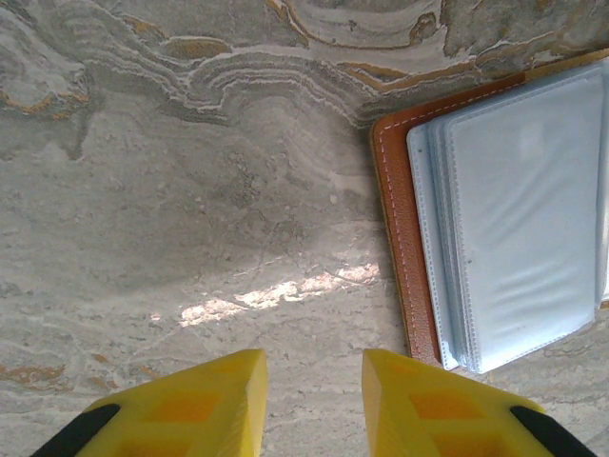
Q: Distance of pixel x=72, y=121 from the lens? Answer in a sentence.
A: Seen from the camera, pixel x=72, y=121 lies at a depth of 94 millimetres.
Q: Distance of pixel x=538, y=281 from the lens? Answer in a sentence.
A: Seen from the camera, pixel x=538, y=281 lies at a depth of 129 millimetres.
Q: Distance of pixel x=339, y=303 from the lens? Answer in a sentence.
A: Seen from the camera, pixel x=339, y=303 lies at a depth of 132 millimetres.
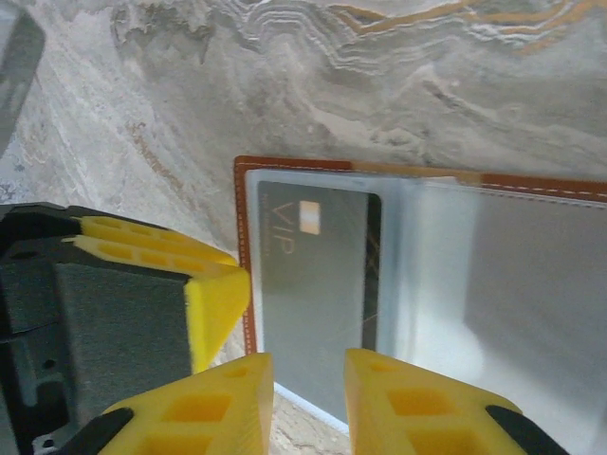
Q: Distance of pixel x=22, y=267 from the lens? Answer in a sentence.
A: Seen from the camera, pixel x=22, y=267 lies at a depth of 95 millimetres.
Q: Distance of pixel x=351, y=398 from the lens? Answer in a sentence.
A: Seen from the camera, pixel x=351, y=398 lies at a depth of 83 millimetres.
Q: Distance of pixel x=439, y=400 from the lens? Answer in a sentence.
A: Seen from the camera, pixel x=439, y=400 lies at a depth of 69 millimetres.
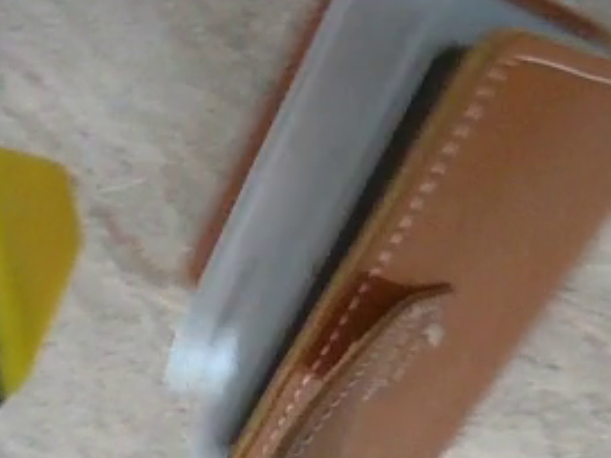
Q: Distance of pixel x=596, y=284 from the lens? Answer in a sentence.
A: Seen from the camera, pixel x=596, y=284 lies at a depth of 192 millimetres.
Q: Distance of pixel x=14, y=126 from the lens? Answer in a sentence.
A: Seen from the camera, pixel x=14, y=126 lies at a depth of 259 millimetres.
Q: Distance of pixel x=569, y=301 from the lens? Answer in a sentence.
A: Seen from the camera, pixel x=569, y=301 lies at a depth of 195 millimetres.
